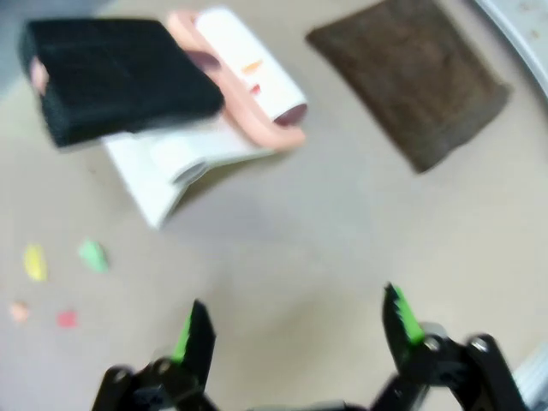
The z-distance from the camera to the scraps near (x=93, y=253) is 9.0in.
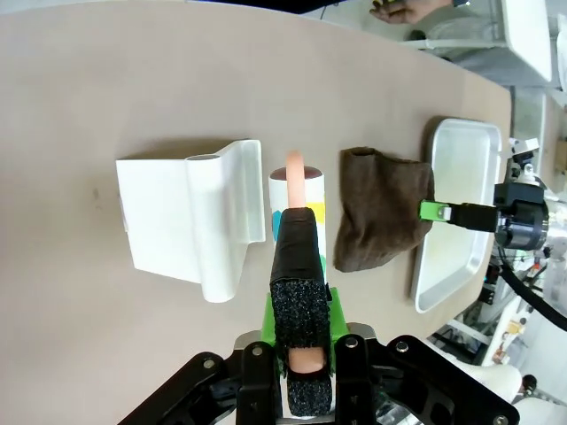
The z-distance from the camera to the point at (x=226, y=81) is 10.9in.
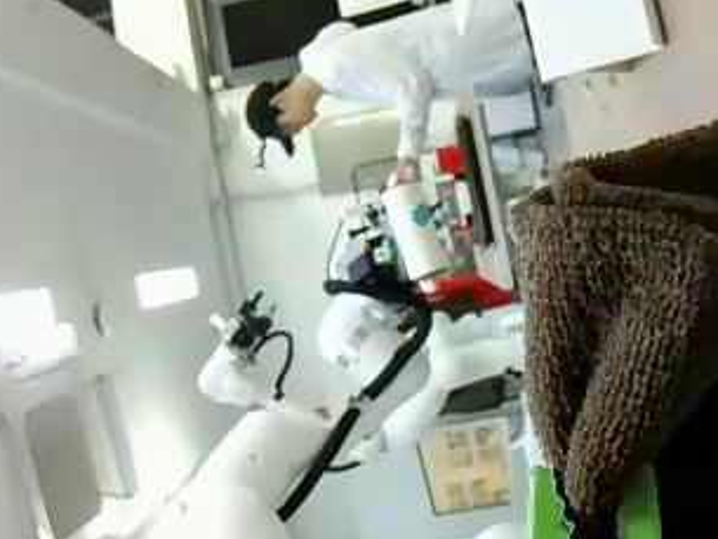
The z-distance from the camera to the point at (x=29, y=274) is 124.0in.
